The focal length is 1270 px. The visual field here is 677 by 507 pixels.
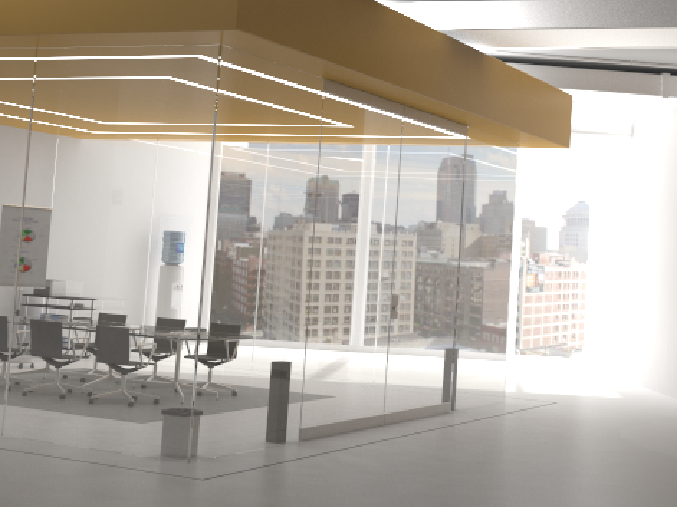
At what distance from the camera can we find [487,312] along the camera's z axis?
50.8 feet

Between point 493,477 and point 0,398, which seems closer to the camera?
point 493,477

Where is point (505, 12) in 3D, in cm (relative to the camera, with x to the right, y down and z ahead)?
(166, -241, 1254)

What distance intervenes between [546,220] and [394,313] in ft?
36.3

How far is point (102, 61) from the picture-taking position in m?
10.6

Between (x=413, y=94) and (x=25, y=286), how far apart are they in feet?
13.2

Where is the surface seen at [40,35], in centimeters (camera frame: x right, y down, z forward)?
(-239, -176, 1030)

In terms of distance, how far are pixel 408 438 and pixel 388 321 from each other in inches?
55.2

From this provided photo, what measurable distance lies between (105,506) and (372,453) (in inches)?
134

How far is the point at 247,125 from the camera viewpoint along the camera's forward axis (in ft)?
34.5

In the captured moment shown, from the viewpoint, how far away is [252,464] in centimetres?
1018

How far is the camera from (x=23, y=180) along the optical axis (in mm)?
10983

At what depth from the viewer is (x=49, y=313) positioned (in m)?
10.8

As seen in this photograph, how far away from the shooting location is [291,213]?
11.2m

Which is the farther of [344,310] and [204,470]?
[344,310]

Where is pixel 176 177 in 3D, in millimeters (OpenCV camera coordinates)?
(-1292, -612, 10245)

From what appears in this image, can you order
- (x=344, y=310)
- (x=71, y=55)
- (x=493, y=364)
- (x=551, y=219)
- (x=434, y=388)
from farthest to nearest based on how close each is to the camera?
(x=551, y=219), (x=493, y=364), (x=434, y=388), (x=344, y=310), (x=71, y=55)

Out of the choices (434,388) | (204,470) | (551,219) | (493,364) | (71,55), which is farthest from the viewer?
(551,219)

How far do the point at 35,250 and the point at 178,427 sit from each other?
6.71 ft

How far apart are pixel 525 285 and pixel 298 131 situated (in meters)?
13.1

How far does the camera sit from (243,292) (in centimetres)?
1062

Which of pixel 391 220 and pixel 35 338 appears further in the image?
pixel 391 220

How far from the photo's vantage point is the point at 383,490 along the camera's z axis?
9.35m
